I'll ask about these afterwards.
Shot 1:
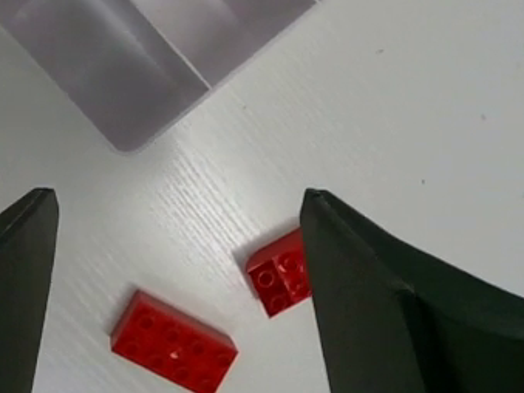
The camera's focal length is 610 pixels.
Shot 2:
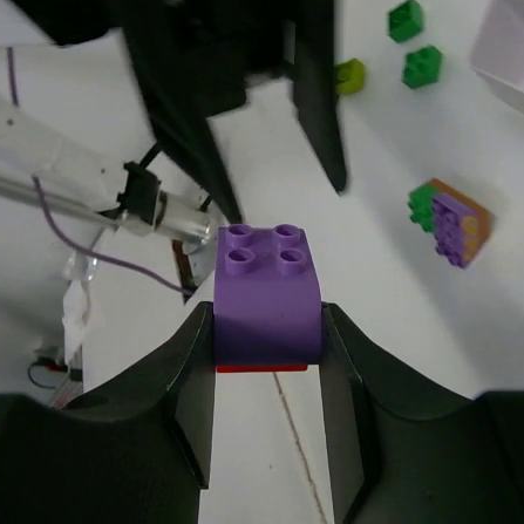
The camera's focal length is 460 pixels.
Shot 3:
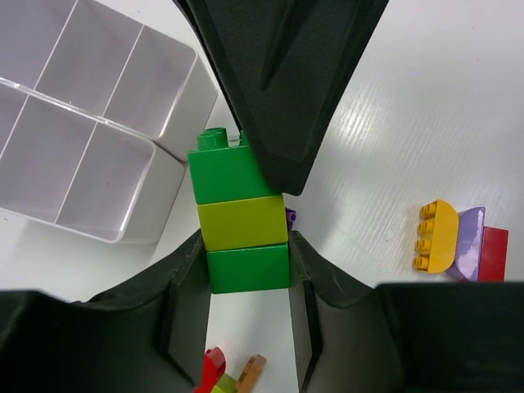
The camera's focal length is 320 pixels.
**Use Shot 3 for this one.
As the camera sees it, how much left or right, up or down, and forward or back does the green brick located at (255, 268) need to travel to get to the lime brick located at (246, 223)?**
Left by 0.3 cm, up by 1.8 cm, back by 0.5 cm

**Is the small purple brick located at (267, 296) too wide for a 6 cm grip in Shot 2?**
No

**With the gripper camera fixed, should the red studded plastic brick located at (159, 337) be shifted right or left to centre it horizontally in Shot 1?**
Right

